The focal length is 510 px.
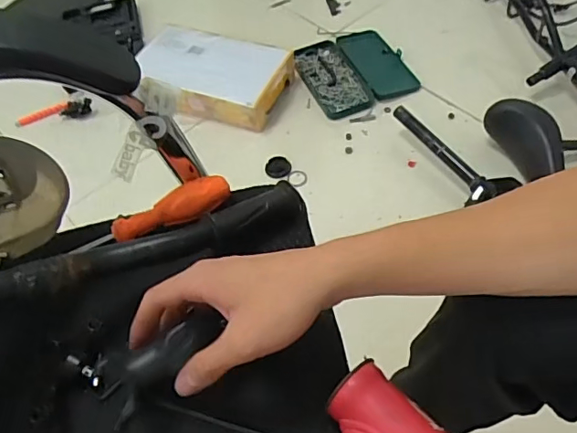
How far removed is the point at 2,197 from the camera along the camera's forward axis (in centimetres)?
39.0

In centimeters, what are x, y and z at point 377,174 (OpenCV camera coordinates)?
(18.8, -8.7, 107.1)

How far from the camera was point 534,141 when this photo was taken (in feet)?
3.29

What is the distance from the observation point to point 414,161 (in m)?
1.08

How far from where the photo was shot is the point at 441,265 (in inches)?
12.11

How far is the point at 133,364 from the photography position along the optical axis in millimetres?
346

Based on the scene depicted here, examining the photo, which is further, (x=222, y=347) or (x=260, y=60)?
(x=260, y=60)

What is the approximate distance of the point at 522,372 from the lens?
0.35 m

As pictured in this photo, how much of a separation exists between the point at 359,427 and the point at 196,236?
183 millimetres

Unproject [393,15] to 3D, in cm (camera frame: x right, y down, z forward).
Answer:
(29.4, -55.8, 141.4)

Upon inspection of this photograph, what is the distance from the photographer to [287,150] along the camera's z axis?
44.00 inches

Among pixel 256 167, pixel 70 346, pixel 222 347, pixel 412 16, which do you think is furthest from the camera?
pixel 412 16

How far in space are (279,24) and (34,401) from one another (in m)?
1.31

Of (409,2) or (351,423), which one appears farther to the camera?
(409,2)

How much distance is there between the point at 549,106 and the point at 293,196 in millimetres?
956

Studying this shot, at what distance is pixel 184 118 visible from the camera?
3.886ft

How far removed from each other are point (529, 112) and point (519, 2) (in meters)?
0.51

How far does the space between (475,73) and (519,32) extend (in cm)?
14.8

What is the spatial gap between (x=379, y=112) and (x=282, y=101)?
223mm

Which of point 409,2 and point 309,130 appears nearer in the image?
point 309,130

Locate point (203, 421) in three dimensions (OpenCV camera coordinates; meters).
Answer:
(-0.060, 0.146, 0.364)

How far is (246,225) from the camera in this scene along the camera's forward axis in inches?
16.64

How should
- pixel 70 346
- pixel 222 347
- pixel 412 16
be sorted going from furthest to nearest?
1. pixel 412 16
2. pixel 70 346
3. pixel 222 347
